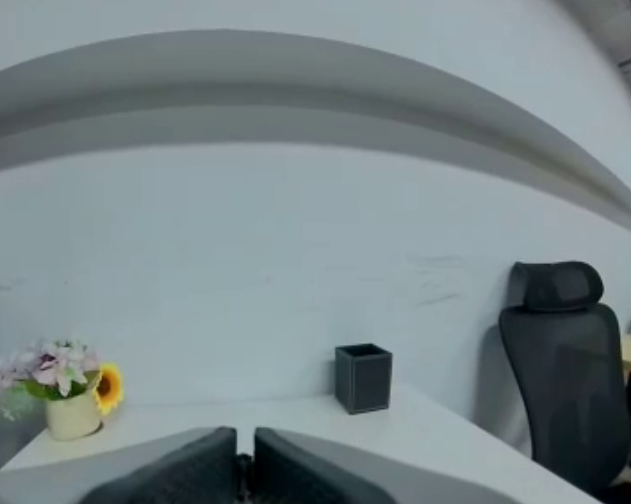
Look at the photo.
pen holder position in the image ... column 362, row 378
sensor-to-point column 131, row 219 distance (meters) ... 0.47
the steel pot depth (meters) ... steel pot not found
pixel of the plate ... no plate in view
Distance (point column 451, row 214, the flower pot at column 68, row 410) (meters) ... 0.98
